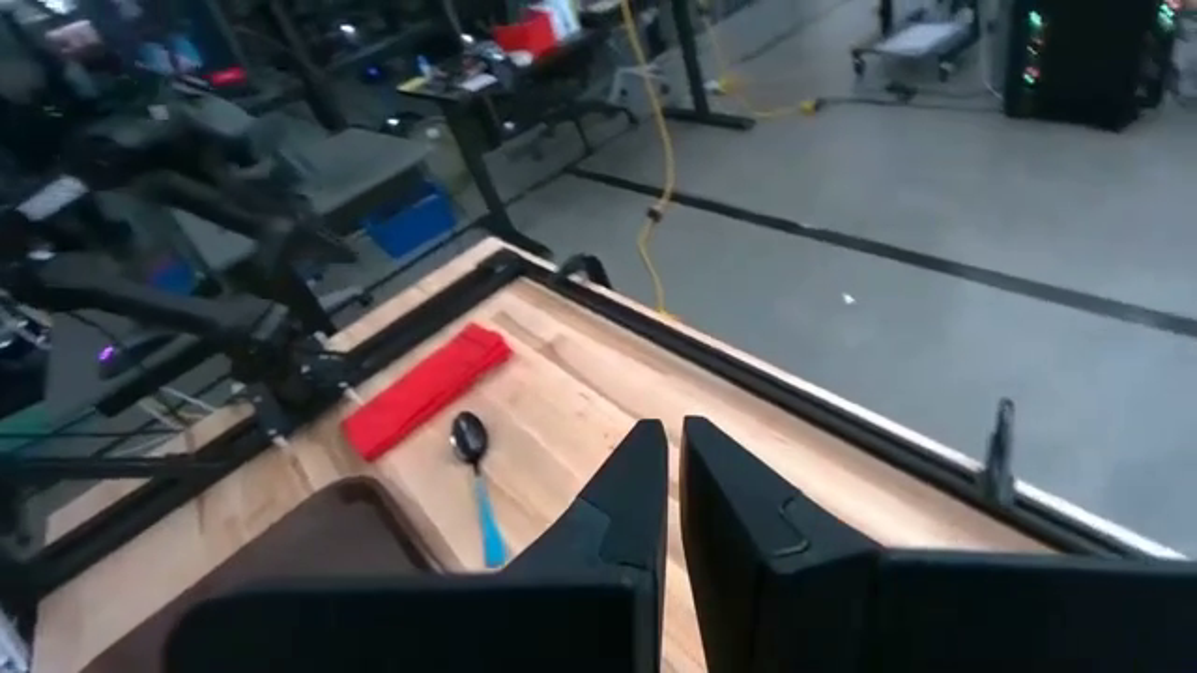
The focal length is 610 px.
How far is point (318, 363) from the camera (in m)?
0.858
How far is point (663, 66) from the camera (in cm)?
410.0
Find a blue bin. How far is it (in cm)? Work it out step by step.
Pixel: (414, 225)
Edges: (378, 244), (449, 199)
Span in pixels = sqrt((449 - 378)**2 + (244 - 199)**2) = 84 px
True span ~ 45.1 cm
Depth = focal length * true span / span in pixels = 610 * 45.1 / 84 = 327.5 cm
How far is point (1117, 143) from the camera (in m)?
2.190
